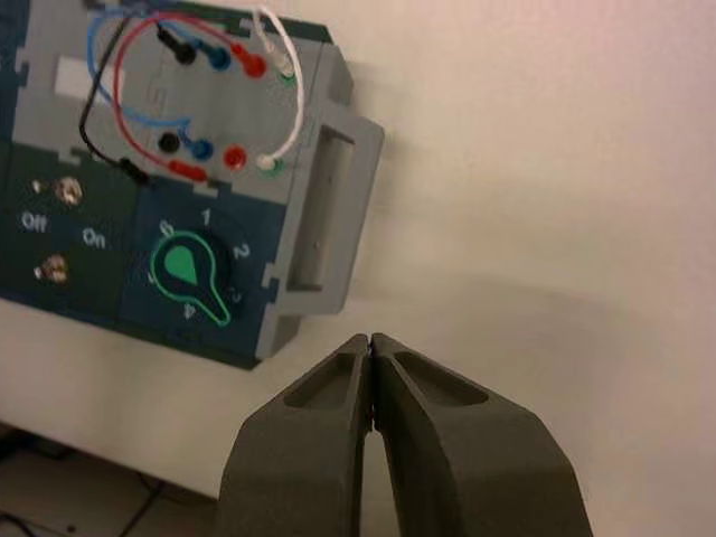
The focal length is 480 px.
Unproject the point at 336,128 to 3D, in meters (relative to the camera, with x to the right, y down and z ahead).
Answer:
(-0.013, -0.085, 0.286)

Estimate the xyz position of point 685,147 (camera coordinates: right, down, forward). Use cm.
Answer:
(22.9, -8.5, 34.1)

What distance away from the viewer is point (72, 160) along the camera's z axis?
30.9 cm

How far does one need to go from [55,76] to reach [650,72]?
16.03 inches

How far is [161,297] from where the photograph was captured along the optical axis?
0.31m

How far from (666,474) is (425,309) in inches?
8.52

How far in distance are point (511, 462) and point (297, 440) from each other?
33mm

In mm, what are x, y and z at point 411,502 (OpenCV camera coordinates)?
(12, 51, 104)

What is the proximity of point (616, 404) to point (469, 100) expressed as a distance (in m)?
0.25

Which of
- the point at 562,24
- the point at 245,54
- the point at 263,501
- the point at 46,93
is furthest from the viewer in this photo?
the point at 562,24

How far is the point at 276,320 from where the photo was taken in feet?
0.99

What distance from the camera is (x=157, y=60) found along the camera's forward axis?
0.973 feet

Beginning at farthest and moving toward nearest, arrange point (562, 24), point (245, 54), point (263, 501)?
point (562, 24) > point (245, 54) > point (263, 501)

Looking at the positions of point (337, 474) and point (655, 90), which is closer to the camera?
point (337, 474)

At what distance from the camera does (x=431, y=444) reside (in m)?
0.08

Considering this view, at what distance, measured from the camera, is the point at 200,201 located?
0.985 feet

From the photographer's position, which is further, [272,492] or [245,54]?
[245,54]

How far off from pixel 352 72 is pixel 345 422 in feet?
1.09

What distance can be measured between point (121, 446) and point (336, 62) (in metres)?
0.38

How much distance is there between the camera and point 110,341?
1.343ft

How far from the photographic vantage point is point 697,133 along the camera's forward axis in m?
0.34

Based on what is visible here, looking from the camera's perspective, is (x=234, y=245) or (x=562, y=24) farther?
(x=562, y=24)

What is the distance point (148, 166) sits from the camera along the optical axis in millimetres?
303
